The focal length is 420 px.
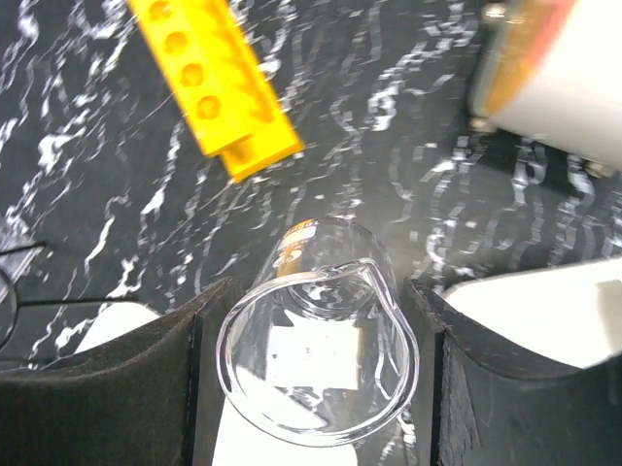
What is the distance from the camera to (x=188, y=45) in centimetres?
36.7

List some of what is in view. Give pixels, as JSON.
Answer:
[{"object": "tiny clear beaker", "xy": [318, 359]}]

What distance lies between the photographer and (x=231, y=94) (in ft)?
1.19

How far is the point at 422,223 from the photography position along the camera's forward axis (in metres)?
0.42

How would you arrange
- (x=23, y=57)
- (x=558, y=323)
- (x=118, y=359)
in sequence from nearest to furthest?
(x=118, y=359)
(x=558, y=323)
(x=23, y=57)

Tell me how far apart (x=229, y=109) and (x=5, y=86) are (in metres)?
0.29

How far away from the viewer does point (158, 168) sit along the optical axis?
447 millimetres

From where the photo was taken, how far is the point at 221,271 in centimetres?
43.2

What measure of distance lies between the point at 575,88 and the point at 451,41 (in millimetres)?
222

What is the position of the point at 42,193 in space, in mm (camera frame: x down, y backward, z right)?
(-41, -455, -278)

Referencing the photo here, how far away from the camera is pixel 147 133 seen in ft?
1.48

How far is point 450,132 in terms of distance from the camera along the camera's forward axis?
42.6cm

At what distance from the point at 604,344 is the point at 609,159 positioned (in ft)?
0.63

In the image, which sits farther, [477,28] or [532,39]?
[477,28]

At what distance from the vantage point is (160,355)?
0.272 feet

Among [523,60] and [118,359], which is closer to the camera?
[118,359]

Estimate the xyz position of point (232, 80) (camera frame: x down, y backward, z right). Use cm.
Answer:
(-13.7, -38.3, -6.9)

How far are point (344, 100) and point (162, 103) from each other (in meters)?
0.19
